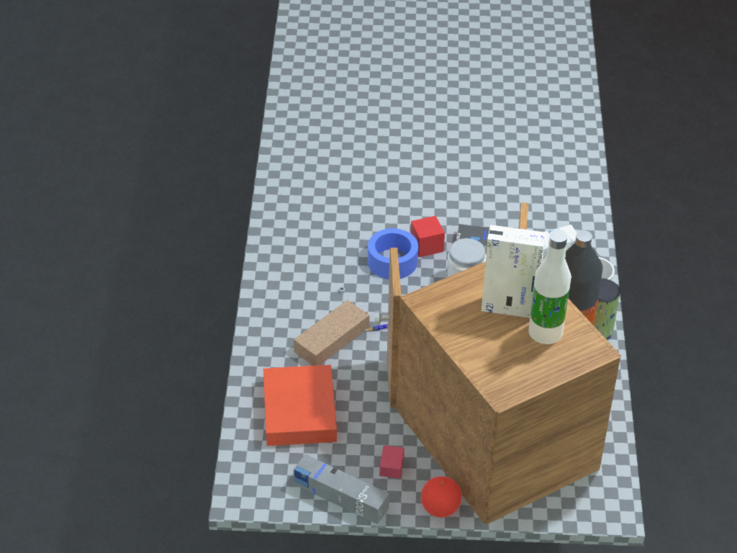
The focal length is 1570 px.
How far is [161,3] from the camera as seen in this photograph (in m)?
5.106

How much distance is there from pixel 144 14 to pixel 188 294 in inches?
50.59

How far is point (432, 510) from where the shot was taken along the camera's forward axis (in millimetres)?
2805

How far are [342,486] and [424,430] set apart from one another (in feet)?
0.655

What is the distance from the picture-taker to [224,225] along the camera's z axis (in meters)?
4.369

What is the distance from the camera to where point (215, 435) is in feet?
12.599

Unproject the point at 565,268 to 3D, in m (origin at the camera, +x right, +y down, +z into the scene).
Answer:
(0.328, -0.014, 2.617)

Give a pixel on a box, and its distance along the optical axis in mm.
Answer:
(331, 333), 3107 mm

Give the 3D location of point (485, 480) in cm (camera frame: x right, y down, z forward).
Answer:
(20.5, 35.8, 275.5)

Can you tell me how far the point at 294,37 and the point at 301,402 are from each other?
1204 mm

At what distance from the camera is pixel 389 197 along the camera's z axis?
3447 mm

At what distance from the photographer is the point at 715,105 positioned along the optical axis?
187.55 inches

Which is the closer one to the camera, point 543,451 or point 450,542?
point 543,451

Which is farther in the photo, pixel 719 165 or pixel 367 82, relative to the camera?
pixel 719 165

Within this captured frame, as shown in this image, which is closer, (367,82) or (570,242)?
(570,242)

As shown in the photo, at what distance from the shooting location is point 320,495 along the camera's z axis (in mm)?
2866

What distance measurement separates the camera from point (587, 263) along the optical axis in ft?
9.615

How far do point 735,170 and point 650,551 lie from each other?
1.397 m
